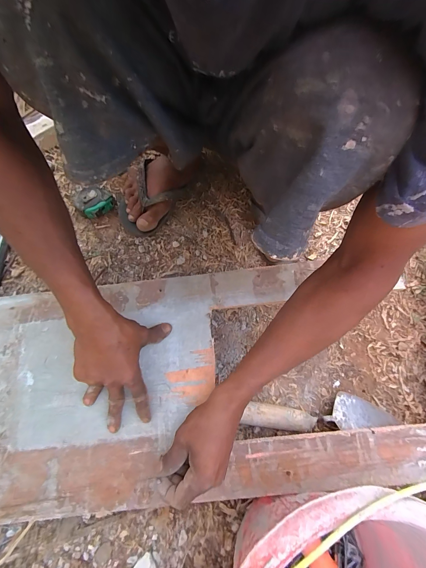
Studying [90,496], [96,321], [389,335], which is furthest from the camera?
[389,335]

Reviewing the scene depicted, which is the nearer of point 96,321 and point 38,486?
point 96,321

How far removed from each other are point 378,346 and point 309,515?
35.0 cm

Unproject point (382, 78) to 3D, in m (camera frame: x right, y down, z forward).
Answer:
(0.096, -0.116, 0.147)

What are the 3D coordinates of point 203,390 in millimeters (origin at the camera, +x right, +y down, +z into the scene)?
(-14, 151, 365)

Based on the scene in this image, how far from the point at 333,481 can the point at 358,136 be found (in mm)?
390

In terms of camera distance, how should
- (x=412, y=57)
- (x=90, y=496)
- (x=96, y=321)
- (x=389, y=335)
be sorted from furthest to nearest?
(x=389, y=335), (x=90, y=496), (x=96, y=321), (x=412, y=57)

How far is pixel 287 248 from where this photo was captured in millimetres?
202

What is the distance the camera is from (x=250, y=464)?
338 millimetres

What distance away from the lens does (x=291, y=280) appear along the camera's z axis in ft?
1.341

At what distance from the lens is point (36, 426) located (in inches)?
14.14

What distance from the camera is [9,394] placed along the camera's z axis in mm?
372

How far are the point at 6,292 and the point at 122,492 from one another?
1.226ft

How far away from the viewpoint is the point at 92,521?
1.176 ft

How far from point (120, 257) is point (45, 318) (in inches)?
6.33

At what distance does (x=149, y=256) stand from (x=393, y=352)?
0.491m

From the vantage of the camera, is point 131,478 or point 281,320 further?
point 131,478

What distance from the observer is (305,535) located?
0.718ft

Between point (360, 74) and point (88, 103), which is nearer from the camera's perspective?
point (360, 74)

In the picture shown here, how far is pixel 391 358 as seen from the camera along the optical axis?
0.476 meters

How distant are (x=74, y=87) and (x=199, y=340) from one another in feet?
1.026

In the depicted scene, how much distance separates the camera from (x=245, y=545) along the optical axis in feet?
1.024

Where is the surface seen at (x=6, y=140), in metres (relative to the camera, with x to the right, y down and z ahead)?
(-0.186, -0.130, 0.234)
